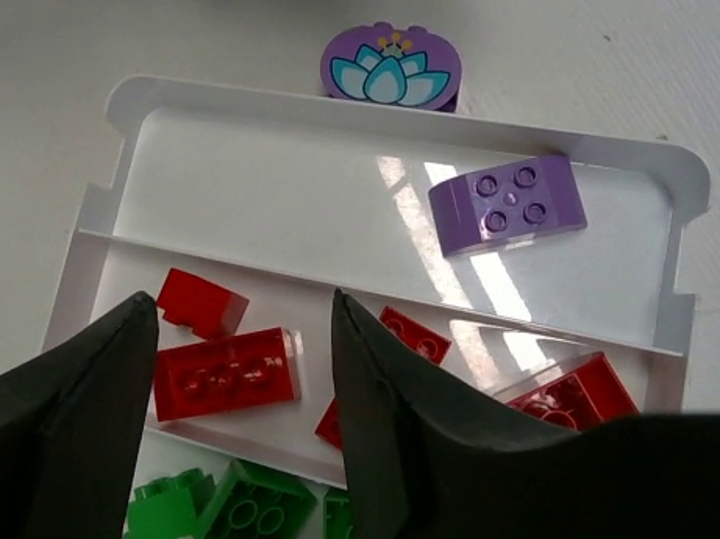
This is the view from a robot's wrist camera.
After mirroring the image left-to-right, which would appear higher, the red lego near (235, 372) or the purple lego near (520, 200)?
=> The purple lego.
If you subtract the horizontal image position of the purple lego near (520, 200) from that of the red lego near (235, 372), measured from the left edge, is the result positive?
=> No.
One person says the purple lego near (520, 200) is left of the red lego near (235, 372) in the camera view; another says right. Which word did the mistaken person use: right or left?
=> Left.
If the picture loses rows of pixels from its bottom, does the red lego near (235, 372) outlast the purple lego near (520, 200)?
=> No.
